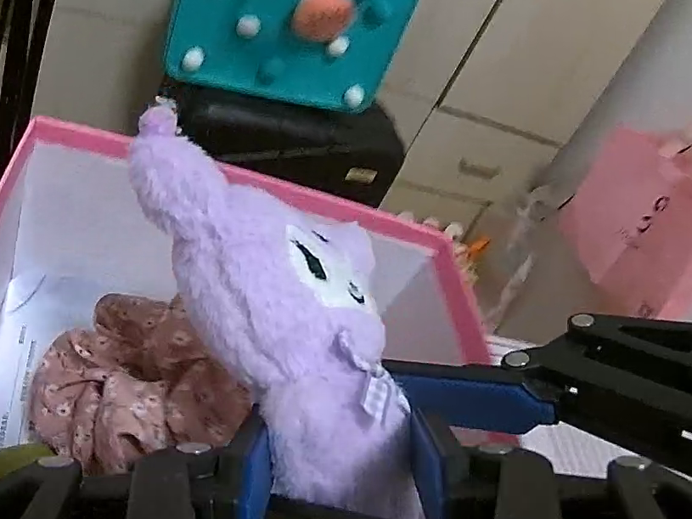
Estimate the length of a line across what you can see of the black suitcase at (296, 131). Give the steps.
Real size: about 35.0 cm
Opposite edges: (167, 93), (401, 162)
Size in the image = sqrt((401 - 167)^2 + (162 - 93)^2) = 244 px
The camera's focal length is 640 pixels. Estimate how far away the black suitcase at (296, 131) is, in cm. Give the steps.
Distance = focal length * real size / size in the image = 640 * 35.0 / 244 = 91.8 cm
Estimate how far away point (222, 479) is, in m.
0.110
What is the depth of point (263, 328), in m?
0.145
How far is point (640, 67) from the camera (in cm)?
112.5
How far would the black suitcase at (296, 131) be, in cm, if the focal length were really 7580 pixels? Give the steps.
Distance = focal length * real size / size in the image = 7580 * 35.0 / 244 = 1087.3 cm
